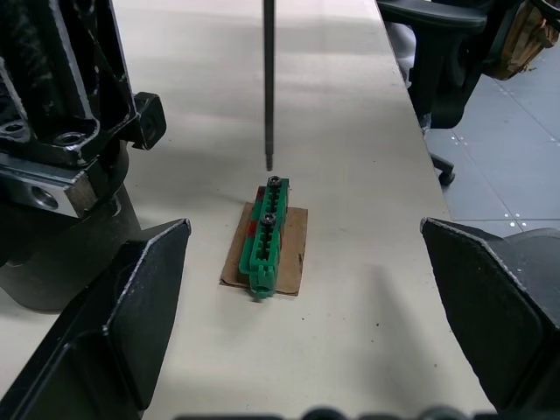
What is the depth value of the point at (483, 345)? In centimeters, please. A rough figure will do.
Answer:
7 cm.
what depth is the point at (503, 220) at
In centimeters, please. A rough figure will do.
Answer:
That's 102 cm.
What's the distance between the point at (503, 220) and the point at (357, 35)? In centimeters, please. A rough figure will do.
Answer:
Around 96 cm.
